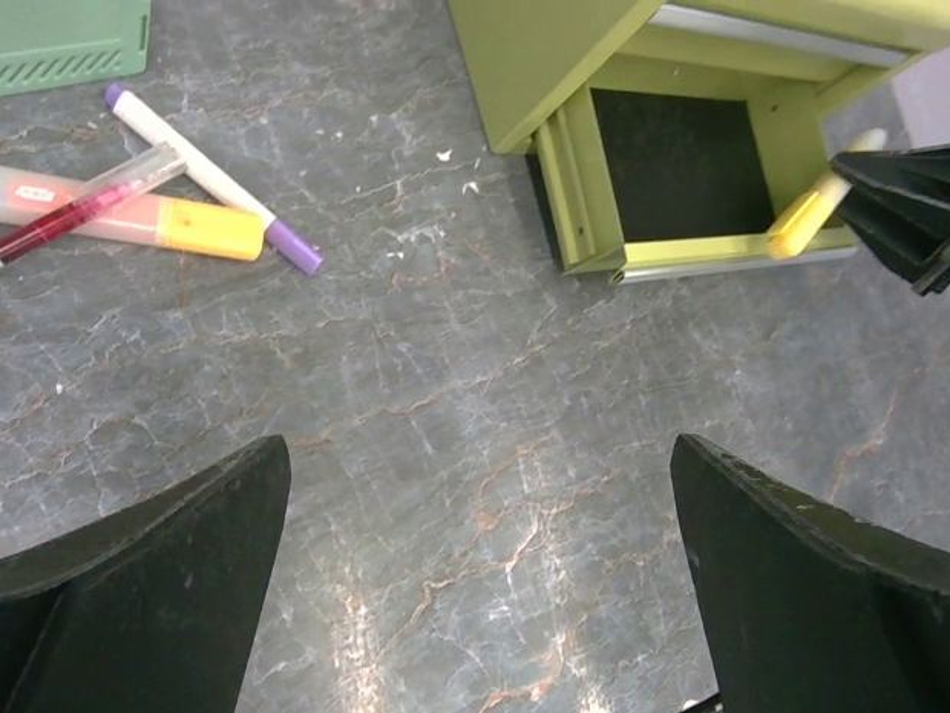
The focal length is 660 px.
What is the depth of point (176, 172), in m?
0.29
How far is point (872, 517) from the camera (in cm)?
52.2
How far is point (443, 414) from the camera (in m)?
0.36
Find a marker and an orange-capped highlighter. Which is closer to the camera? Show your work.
Marker: pixel (132, 111), depth: about 30.4 cm
Orange-capped highlighter: pixel (6, 195), depth: about 26.6 cm
Compare the depths: 26.6 < 30.4
Closer to the camera: orange-capped highlighter
